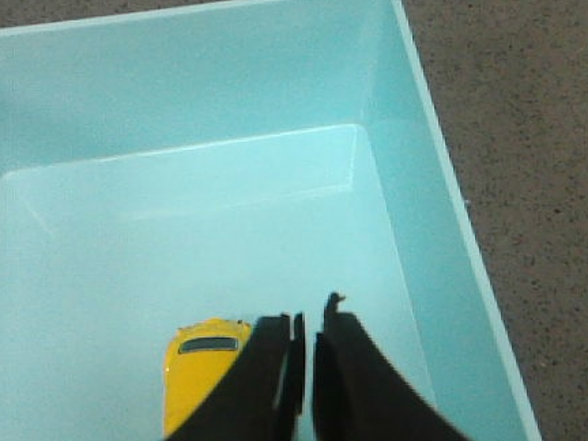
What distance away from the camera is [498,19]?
0.443m

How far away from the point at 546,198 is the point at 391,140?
0.100 meters

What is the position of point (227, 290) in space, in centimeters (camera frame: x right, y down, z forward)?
(-3.5, 3.7, 35.8)

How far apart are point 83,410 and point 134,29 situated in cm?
18.6

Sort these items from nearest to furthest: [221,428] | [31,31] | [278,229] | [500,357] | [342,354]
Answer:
[221,428], [342,354], [500,357], [31,31], [278,229]

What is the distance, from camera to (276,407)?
8.5 cm

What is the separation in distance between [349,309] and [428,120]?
0.116 metres

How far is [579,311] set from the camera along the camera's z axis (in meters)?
0.344

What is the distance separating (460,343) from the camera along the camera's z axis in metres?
0.279

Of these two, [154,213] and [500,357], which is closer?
[500,357]

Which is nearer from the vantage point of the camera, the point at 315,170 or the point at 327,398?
the point at 327,398

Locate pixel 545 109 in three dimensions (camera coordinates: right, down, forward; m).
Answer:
(0.154, -0.068, 0.406)

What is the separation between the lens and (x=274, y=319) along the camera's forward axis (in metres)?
0.115

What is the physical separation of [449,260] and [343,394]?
20.0 centimetres

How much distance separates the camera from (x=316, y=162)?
1.292 feet

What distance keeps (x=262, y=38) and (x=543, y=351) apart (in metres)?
0.211

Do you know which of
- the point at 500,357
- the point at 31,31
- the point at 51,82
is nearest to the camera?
the point at 500,357

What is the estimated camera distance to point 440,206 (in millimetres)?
282

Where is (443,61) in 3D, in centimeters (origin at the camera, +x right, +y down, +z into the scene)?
(9.6, -10.3, 42.8)

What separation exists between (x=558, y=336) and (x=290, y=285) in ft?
0.455

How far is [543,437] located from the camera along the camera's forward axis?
1.036 ft

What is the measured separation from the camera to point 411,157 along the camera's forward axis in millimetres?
314

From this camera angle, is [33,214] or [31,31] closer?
[31,31]
